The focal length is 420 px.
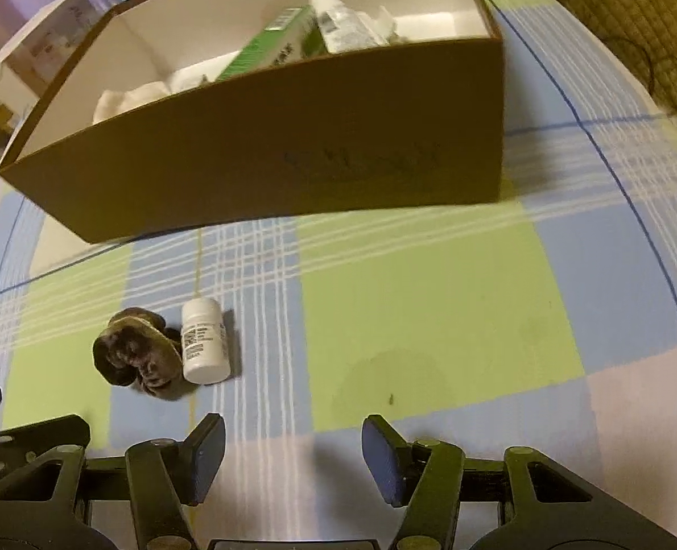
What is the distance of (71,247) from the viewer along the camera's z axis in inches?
13.86

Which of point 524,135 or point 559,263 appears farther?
point 524,135

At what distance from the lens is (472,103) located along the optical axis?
186 mm

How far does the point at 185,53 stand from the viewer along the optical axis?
1.380 feet

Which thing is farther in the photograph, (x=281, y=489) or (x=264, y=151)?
(x=264, y=151)

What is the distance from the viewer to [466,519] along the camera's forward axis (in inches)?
6.12

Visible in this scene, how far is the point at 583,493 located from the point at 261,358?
0.20m

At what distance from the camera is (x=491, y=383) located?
0.20 meters

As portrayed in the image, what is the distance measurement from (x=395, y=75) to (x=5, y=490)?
20.0 cm

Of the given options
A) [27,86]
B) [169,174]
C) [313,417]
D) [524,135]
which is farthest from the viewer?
[27,86]

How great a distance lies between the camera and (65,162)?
235mm

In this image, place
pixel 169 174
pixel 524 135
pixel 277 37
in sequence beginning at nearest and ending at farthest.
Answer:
1. pixel 169 174
2. pixel 524 135
3. pixel 277 37

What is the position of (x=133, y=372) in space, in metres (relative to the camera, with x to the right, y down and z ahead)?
(-0.126, 0.059, 0.238)

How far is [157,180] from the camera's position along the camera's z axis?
25.6 cm

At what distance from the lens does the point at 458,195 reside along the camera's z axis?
0.25m

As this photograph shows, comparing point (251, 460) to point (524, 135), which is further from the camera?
point (524, 135)

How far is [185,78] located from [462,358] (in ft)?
1.36

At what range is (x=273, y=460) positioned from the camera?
0.694 ft

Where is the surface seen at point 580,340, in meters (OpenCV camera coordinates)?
(0.130, 0.031, 0.200)

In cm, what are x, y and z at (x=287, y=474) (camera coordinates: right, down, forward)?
(-2.6, 10.5, 20.6)

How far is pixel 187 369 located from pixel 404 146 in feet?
0.56

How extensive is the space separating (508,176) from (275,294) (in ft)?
0.56

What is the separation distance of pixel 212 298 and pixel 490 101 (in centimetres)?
20.8
